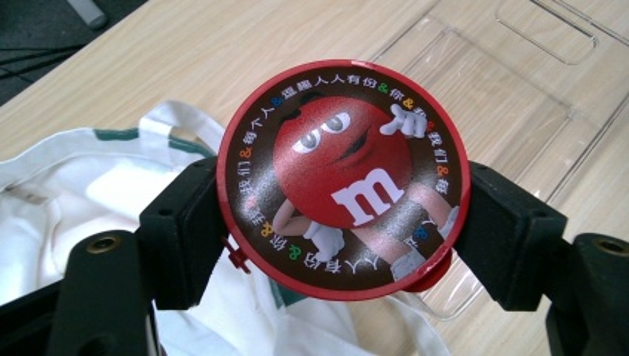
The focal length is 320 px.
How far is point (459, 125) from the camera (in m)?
0.314
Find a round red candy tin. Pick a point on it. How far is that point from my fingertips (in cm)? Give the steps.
Where the fingertips would meet: pixel (343, 183), depth ≈ 11.2 cm
Round red candy tin: pixel (343, 177), depth ≈ 8.8 cm
Forward = object depth - fingertip depth = 8.8 - 11.2 = -2.4 cm
Right of the fingertips ≈ -0.2 cm
Down from the fingertips ≈ -0.2 cm
Straight-line distance = √(forward² + right² + down²) = √((-2.4)² + (-0.2)² + (-0.2)²) = 2.4 cm
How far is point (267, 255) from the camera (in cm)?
8.3
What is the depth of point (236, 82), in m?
0.337
